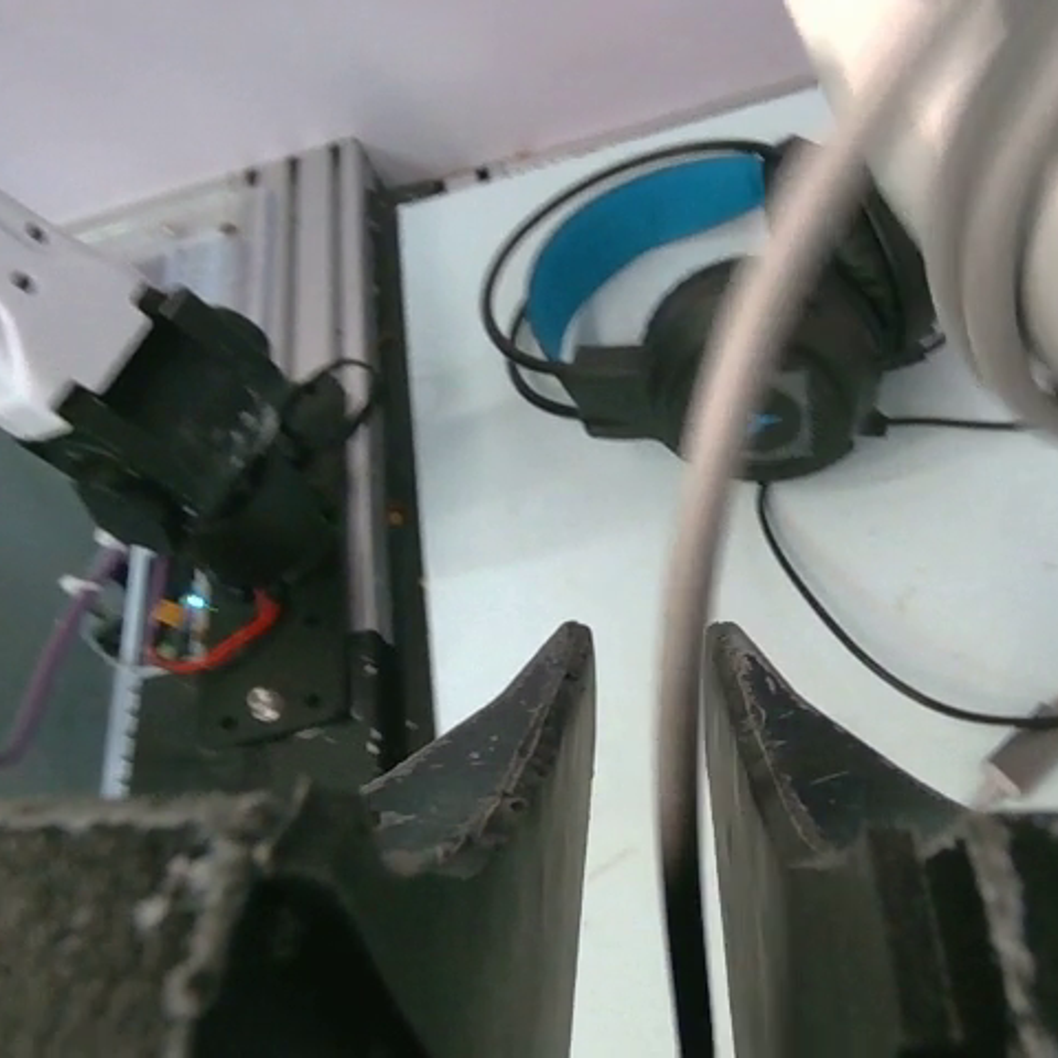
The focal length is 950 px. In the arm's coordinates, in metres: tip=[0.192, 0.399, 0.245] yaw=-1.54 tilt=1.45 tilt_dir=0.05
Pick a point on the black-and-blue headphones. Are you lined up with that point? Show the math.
Black-and-blue headphones: at (865, 331)
Going straight down, the gripper lands at: (772, 922)
Error right in the picture ≈ 0.059 m
Error up in the picture ≈ 0.204 m
Picture right, in the arm's axes = (cos(yaw), sin(yaw)) = (cos(-1.54), sin(-1.54)) = (0.031, -1.000)
Picture up, in the arm's axes = (-sin(yaw), cos(yaw)) = (1.000, 0.031)
Move = error right × picture right + error up × picture up = 0.059 × (0.031, -1.000) + 0.204 × (1.000, 0.031) = (0.206, -0.053) m
New position = tip + move = (0.192, 0.399) + (0.206, -0.053) = (0.398, 0.346) m
Length of the move = √(0.206² + (-0.053)²) = 0.213 m
Lined up (within 0.02 m)? 0.213 ≥ 0.02, so no
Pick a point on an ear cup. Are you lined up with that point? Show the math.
Ear cup: at (818, 397)
Going straight down, the gripper lands at: (772, 922)
Error right in the picture ≈ 0.038 m
Error up in the picture ≈ 0.179 m
Picture right, in the arm's axes = (cos(yaw), sin(yaw)) = (cos(-1.54), sin(-1.54)) = (0.031, -1.000)
Picture up, in the arm's axes = (-sin(yaw), cos(yaw)) = (1.000, 0.031)
Move = error right × picture right + error up × picture up = 0.038 × (0.031, -1.000) + 0.179 × (1.000, 0.031) = (0.180, -0.032) m
New position = tip + move = (0.192, 0.399) + (0.180, -0.032) = (0.372, 0.367) m
Length of the move = √(0.180² + (-0.032)²) = 0.183 m
Lined up (within 0.02 m)? 0.183 ≥ 0.02, so no
